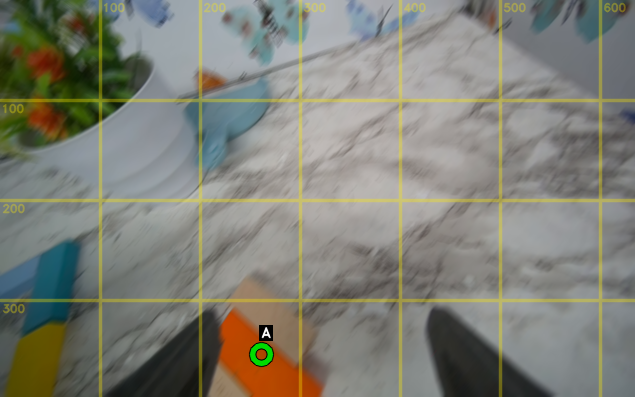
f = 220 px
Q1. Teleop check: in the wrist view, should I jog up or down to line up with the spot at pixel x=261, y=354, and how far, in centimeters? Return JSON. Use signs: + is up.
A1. {"up_cm": -8.3}

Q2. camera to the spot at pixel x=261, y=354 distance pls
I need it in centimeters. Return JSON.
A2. {"answer_cm": 16.4}

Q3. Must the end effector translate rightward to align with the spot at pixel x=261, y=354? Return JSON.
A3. {"answer": false}

